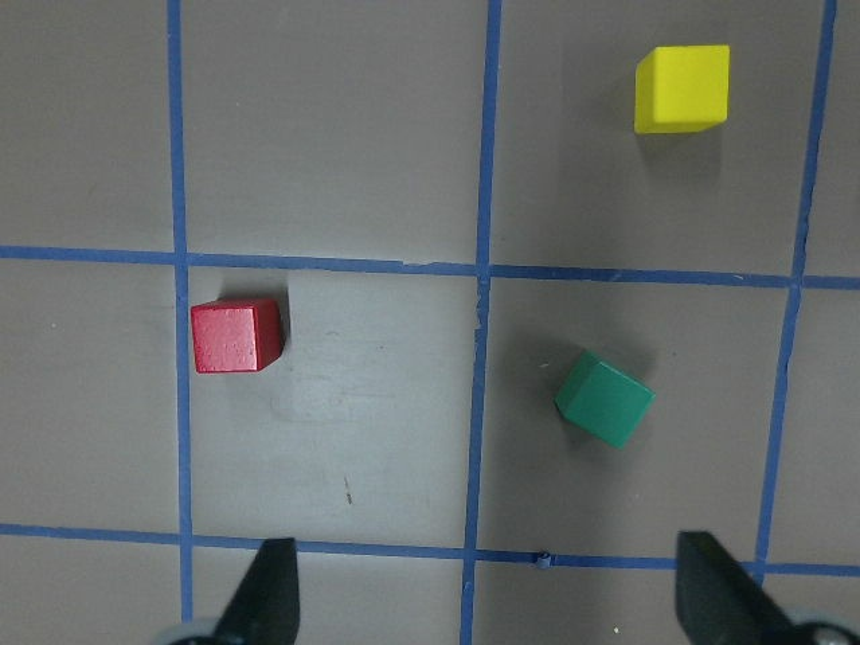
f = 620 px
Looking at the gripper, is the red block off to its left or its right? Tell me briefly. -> Left, as far as I can tell.
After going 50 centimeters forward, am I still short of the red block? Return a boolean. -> false
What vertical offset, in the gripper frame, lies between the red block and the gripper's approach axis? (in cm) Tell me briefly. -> It's 2.0 centimeters up.
